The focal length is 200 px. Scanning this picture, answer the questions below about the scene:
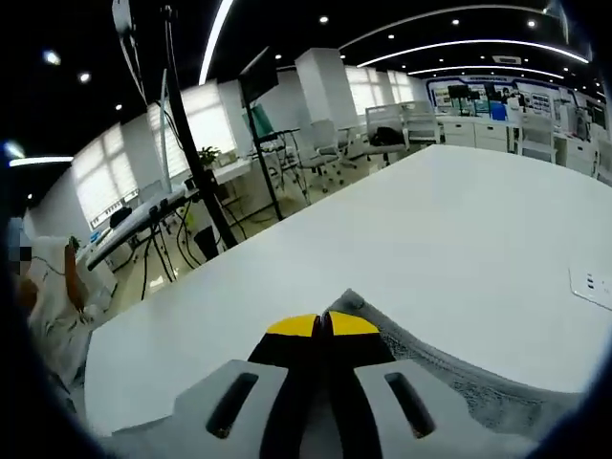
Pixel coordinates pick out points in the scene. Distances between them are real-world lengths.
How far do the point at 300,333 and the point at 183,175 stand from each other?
4.414 m

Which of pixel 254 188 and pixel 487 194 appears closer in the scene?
pixel 487 194

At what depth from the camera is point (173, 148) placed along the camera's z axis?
316.4cm

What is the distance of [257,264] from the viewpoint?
0.270m

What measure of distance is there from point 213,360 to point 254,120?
5.112 feet

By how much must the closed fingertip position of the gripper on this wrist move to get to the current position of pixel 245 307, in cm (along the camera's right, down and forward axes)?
(-9.0, 3.8, 7.3)

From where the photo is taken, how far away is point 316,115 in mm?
3703

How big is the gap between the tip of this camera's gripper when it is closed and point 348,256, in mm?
114

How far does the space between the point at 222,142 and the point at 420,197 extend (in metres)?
4.297

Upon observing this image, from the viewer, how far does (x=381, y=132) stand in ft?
6.738

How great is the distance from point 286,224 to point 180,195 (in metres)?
0.209

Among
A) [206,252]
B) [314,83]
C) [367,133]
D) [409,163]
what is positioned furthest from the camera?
[314,83]

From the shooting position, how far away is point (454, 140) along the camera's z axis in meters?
1.812

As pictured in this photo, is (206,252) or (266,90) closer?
(266,90)

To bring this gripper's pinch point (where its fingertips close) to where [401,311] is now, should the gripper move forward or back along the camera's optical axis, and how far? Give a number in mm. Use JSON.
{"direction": "forward", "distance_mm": 24}

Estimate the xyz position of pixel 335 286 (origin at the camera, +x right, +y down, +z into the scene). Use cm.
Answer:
(1.9, 6.5, 20.1)

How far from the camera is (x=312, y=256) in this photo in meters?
0.255

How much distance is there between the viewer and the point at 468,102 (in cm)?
319.2

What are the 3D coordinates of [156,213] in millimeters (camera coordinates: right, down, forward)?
(-284, -17, 275)

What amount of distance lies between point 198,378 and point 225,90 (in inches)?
190.11

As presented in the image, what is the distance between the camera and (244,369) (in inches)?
2.11

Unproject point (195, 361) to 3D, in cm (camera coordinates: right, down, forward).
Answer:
(-11.9, 13.7, 13.7)

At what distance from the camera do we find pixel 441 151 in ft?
1.845

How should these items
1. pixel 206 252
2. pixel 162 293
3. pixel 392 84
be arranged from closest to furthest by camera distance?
pixel 162 293, pixel 206 252, pixel 392 84

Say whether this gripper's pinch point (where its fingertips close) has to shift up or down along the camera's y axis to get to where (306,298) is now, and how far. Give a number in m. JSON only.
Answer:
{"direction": "down", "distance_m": 0.021}

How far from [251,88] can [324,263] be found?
5.230ft

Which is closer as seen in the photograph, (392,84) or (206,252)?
(206,252)
